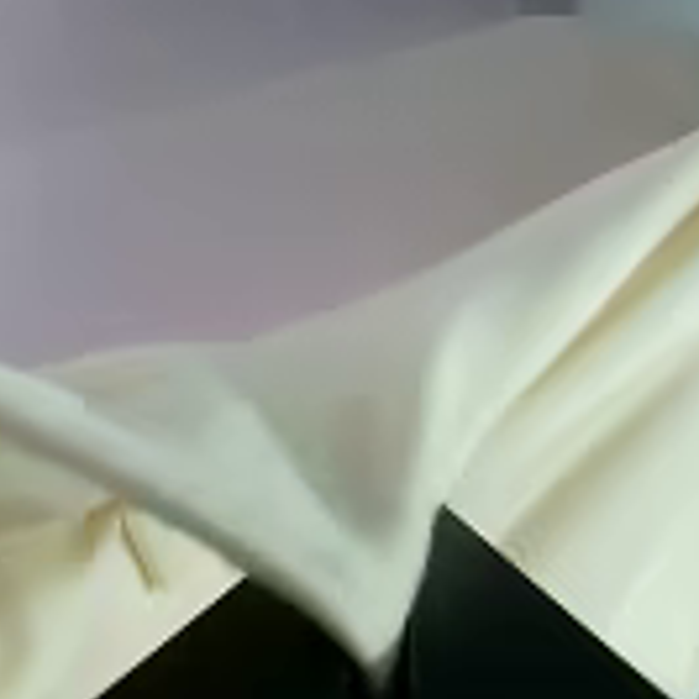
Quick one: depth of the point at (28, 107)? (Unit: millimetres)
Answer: 244 mm.
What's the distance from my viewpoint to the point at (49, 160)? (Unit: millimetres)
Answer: 251 mm.
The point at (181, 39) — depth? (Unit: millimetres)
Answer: 275 mm.
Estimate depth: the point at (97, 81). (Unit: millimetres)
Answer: 257 mm.
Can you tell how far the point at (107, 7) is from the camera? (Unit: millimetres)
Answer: 256 mm.
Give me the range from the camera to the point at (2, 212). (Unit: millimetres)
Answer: 243 mm.
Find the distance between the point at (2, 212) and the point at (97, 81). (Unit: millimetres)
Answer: 35 mm.
